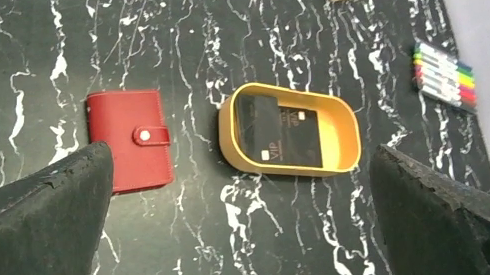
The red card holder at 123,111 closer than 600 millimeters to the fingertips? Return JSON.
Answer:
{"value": true}
